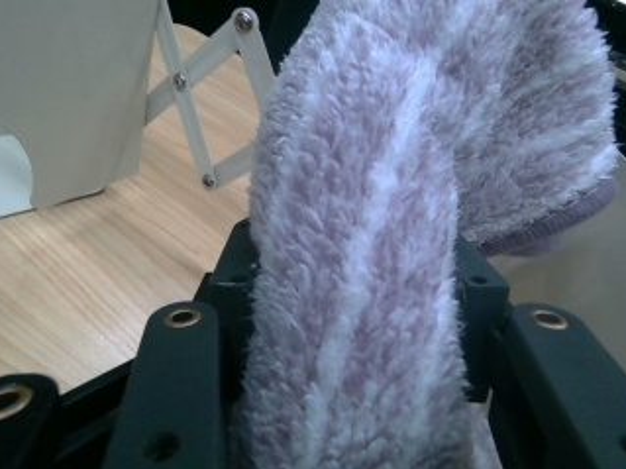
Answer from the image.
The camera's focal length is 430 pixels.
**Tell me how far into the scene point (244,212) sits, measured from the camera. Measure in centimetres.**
The range from the camera to point (244,212) is 33.2 cm.

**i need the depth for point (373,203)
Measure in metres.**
The camera is separated from point (373,203) by 0.072 m.

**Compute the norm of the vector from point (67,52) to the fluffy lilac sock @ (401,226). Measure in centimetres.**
Straight-line distance, point (67,52) to the fluffy lilac sock @ (401,226): 22.7 cm.

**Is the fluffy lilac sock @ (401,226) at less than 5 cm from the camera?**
No

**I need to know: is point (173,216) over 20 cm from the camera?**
Yes

